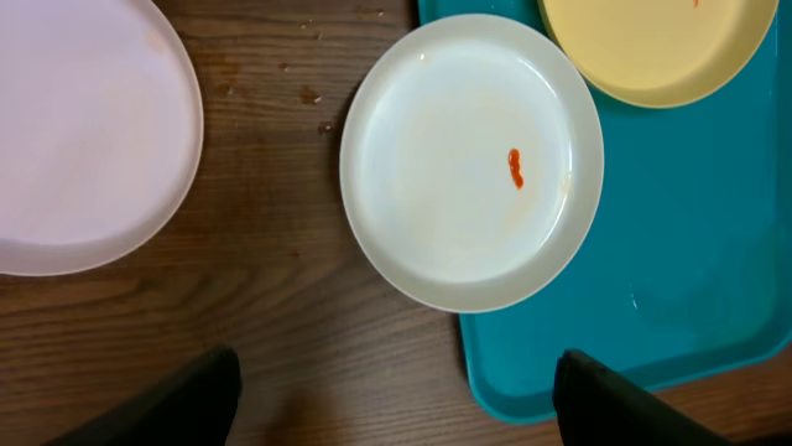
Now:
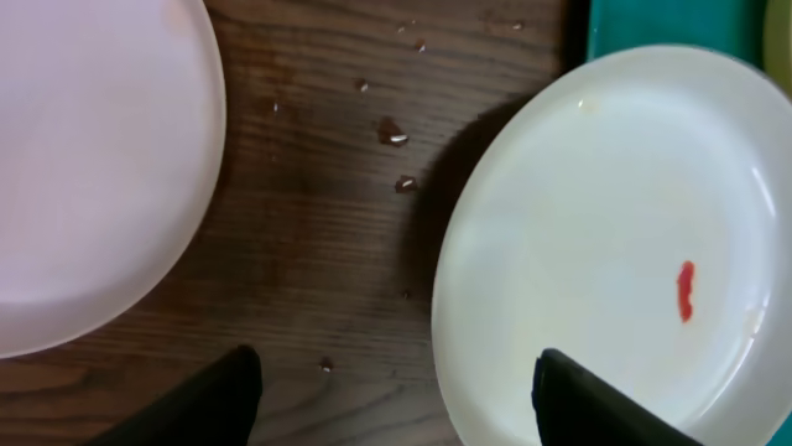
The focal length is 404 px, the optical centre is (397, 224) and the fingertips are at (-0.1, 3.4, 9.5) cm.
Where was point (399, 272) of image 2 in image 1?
[330, 186]
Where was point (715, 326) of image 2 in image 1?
[541, 188]
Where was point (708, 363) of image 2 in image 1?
[541, 214]
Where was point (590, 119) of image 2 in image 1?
[430, 66]
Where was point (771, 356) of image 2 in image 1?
[581, 202]
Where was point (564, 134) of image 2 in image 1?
[415, 78]
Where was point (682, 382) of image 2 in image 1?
[525, 228]
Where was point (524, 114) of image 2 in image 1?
[377, 69]
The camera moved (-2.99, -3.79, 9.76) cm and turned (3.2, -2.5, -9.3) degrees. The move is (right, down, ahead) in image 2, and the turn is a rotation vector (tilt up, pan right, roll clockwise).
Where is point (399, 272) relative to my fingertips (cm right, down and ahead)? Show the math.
In image 1: (330, 186)
Lens distortion: small
Corrected for the turn = (330, 186) rotated by (-3.2, 2.5, 9.3) degrees = (353, 200)
Shift in y = 200 - 272 = -72 px
Pixels from centre = 200 - 224 = -24 px
Depth = (focal length * move down - pixels from centre * move ahead) / shift = (404 * (-3.79) - (-24) * 9.76) / (-72) = (-1531.16 - (-234.24)) / (-72) = -1296.92 / (-72) = 18.0 cm
Right of the camera = (x - centre x) * depth / focal length = (399 - 397) * 18.0 / 404 = 0.1 cm
Down from the camera = (y - centre y) * depth / focal length = (272 - 224) * 18.0 / 404 = 2.1 cm
Offset = (right, down, depth) - fingertips = (0.1, 2.1, 18.0) - (-0.1, 3.4, 9.5) = (0.2, -1.3, 8.5) cm
Between the fingers? no
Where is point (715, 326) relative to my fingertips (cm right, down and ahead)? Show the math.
In image 1: (541, 188)
Lens distortion: small
Corrected for the turn = (541, 188) rotated by (-3.2, 2.5, 9.3) degrees = (563, 236)
Shift in x = 563 - 715 = -152 px
Pixels from centre = 563 - 397 = 166 px
Depth = (focal length * move right - pixels from centre * move ahead) / shift = (404 * (-2.99) - 166 * 9.76) / (-152) = (-1207.96 - 1620.16) / (-152) = -2828.12 / (-152) = 18.6 cm
Right of the camera ~ 14.9 cm
Down from the camera ~ 4.8 cm
Offset = (right, down, depth) - fingertips = (14.9, 4.8, 18.6) - (-0.1, 3.4, 9.5) = (15.0, 1.4, 9.1) cm
Between the fingers? no
